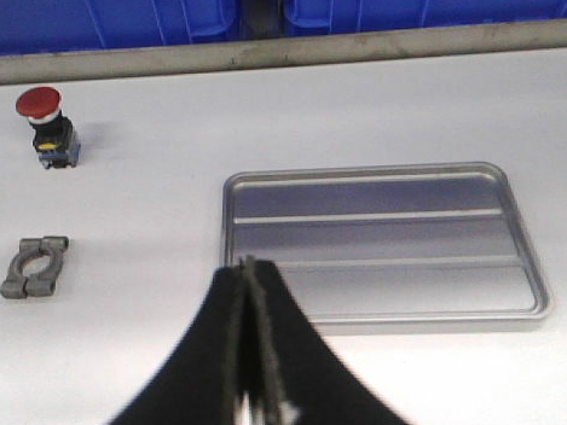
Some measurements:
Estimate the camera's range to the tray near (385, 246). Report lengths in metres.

0.465 metres

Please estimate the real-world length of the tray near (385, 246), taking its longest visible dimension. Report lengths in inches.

9.2 inches

